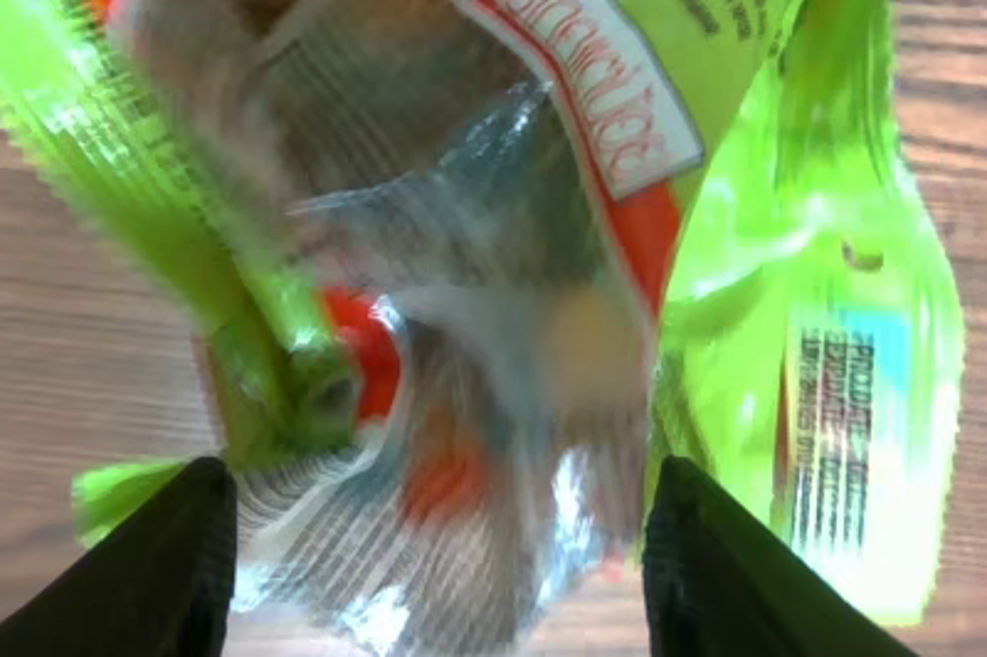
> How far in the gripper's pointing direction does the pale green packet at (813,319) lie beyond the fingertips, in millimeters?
46 millimeters
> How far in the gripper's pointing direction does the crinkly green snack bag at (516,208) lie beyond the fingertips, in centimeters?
2.1 centimeters
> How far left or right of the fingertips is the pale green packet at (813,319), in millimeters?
67 millimeters right
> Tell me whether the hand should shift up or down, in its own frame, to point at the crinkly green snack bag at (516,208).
up
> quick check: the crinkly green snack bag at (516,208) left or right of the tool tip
right
